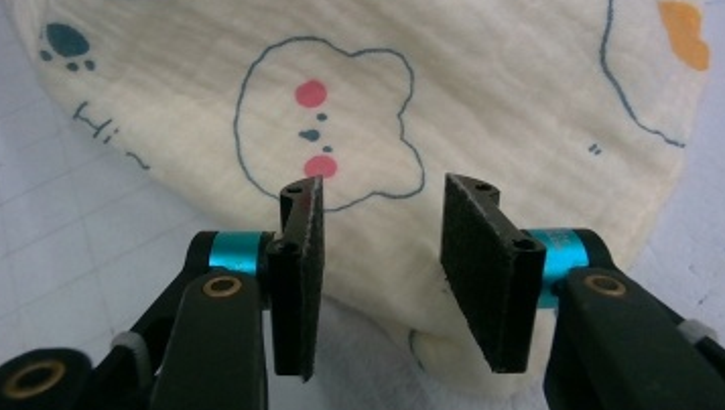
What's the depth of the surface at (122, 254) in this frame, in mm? Somewhere near 129mm.
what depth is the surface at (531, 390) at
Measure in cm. I'd say 10.3cm.
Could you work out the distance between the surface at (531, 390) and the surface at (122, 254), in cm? Looks like 11.7cm.
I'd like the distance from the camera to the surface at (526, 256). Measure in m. Roughly 0.072m.
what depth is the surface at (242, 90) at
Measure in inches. Around 5.5in.
